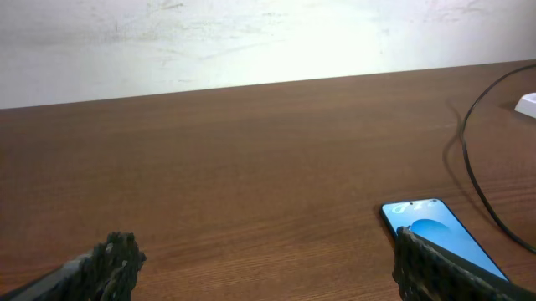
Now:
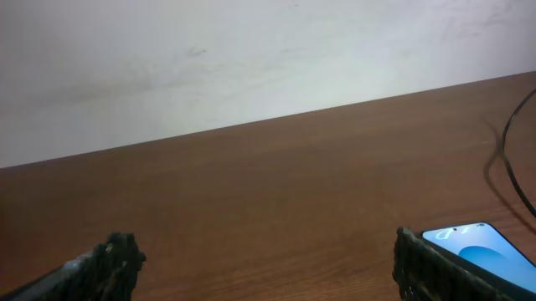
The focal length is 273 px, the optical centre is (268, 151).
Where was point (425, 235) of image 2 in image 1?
[384, 207]
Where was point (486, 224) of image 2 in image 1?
[438, 200]
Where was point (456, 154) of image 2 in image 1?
[421, 135]
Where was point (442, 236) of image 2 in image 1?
[398, 209]
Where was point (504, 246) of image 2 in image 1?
[451, 220]
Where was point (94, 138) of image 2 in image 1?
[54, 90]
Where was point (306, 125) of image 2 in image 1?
[283, 95]
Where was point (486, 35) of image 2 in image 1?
[463, 22]
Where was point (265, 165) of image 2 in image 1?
[239, 132]
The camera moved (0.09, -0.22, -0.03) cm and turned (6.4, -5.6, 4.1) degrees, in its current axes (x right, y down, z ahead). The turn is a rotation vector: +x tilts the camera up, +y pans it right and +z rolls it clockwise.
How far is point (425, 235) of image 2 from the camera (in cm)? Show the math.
In image 1: (384, 207)
Lens distortion: small
Corrected for the turn = (384, 207) rotated by (-6.4, 5.6, -4.1) degrees = (426, 233)
Shift in y = 233 - 235 = -2 px, too small to triangulate
Depth ≈ 28.7 cm
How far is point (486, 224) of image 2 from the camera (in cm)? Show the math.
In image 1: (438, 200)
Lens distortion: small
Corrected for the turn = (438, 200) rotated by (-6.4, 5.6, -4.1) degrees = (487, 222)
Shift in y = 222 - 224 = -2 px, too small to triangulate
Depth ≈ 28.5 cm
